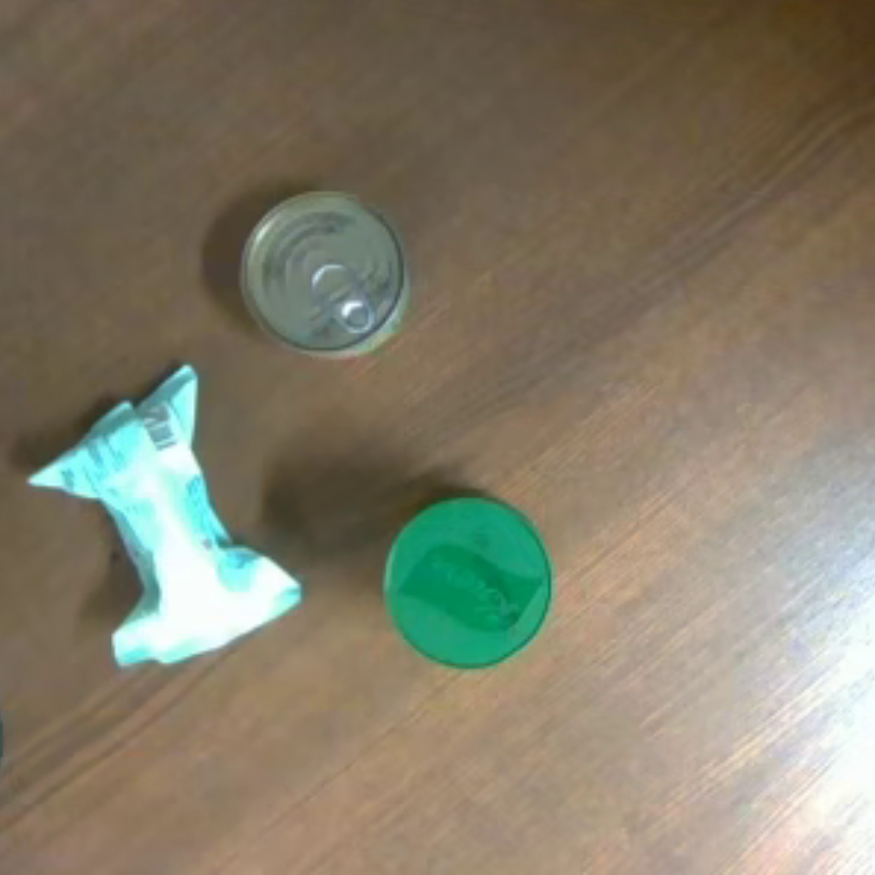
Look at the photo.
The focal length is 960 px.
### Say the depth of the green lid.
37 cm.

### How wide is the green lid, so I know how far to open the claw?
6 cm.

